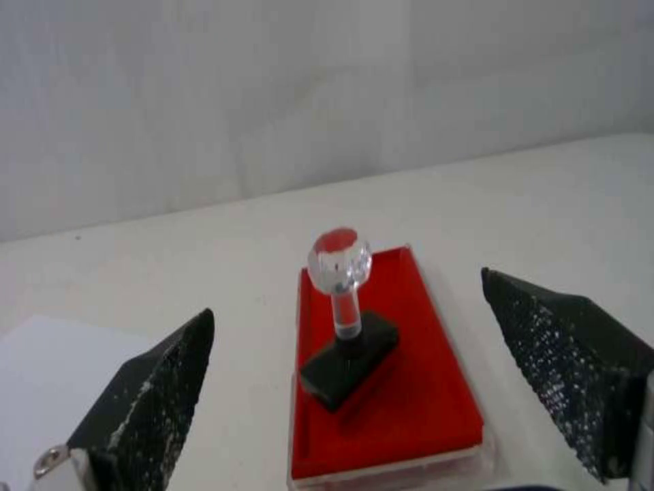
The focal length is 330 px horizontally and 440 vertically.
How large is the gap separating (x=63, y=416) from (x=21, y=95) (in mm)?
381

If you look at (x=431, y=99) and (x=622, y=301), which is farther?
(x=431, y=99)

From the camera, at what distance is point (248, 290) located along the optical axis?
30.4 cm

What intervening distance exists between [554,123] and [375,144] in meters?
0.221

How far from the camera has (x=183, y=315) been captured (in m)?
0.299

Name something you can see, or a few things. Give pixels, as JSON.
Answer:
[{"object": "white table", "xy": [545, 191]}]

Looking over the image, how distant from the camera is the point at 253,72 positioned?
403mm

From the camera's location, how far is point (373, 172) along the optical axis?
0.443 metres

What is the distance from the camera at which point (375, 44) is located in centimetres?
37.9

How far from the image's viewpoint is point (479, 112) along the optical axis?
1.328 ft

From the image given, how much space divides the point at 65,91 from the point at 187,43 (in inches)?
6.98

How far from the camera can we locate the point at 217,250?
37.1 cm

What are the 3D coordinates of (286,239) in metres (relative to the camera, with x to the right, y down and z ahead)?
(-0.045, -0.007, 0.363)

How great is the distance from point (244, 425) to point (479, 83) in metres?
0.376

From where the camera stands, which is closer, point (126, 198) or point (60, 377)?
point (60, 377)

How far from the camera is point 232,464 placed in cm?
18.2

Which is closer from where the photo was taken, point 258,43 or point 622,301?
point 622,301

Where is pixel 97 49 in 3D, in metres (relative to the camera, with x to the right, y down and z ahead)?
(-0.283, -0.183, 0.402)
